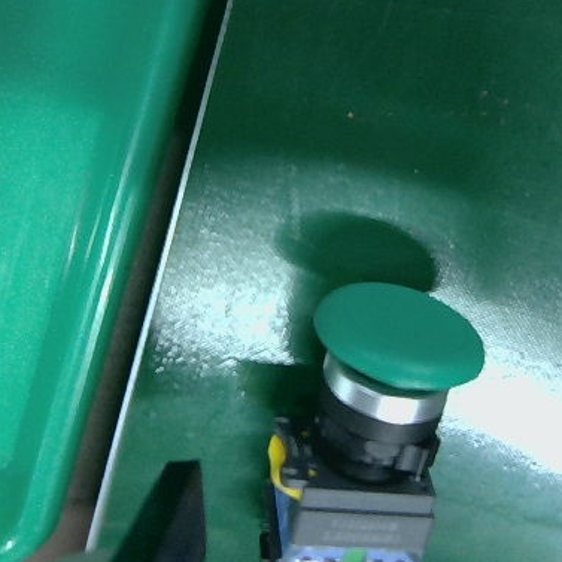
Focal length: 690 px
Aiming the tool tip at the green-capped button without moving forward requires 0.4 centimeters left and 3.4 centimeters up.
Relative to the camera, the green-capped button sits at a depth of 15.3 centimeters.
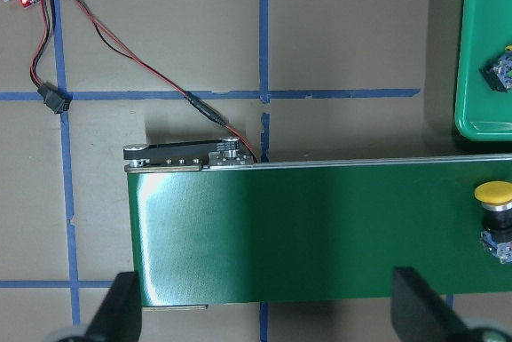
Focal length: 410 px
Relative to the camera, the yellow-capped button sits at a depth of 42.0 centimeters.
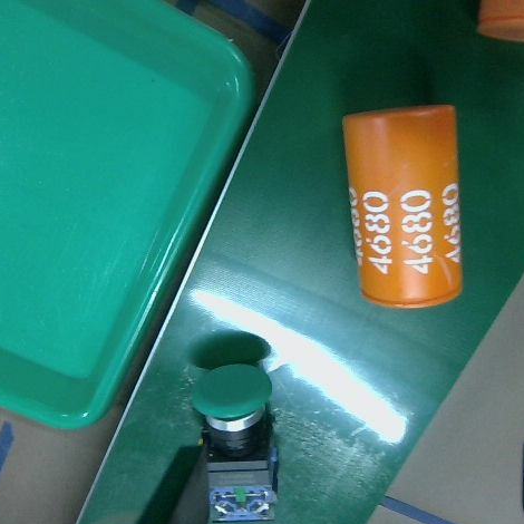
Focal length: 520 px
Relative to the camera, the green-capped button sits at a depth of 25.0 centimeters.
